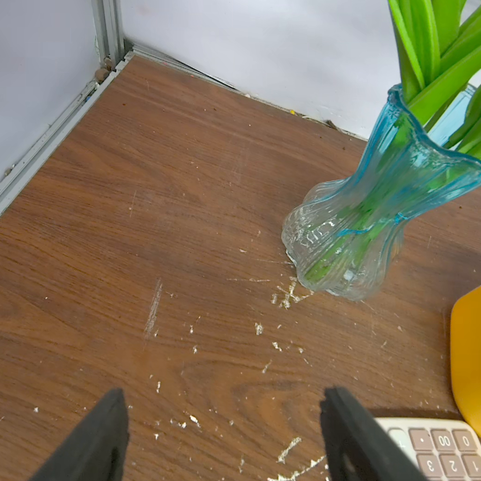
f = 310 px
Lateral shift needed to align the end effector with the vase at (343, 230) (centimetres)? A rough figure will do. 11cm right
If the hand keeps moving straight where it points, how far until the fingertips are level with the vase (centimetres)? A rough figure will do. ~18cm
